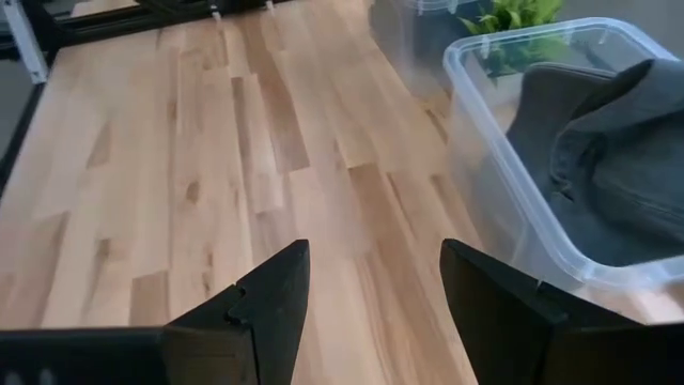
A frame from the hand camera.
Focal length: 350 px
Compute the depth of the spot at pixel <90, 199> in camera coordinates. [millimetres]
~443 millimetres.
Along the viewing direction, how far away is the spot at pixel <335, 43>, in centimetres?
~61.1 centimetres.
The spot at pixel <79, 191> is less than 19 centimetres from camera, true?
No.
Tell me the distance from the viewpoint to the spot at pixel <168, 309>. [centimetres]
~35.2 centimetres.
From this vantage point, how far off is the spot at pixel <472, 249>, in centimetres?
~9.6 centimetres.
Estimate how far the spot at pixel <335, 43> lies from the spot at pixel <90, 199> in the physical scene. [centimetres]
~44.7 centimetres.
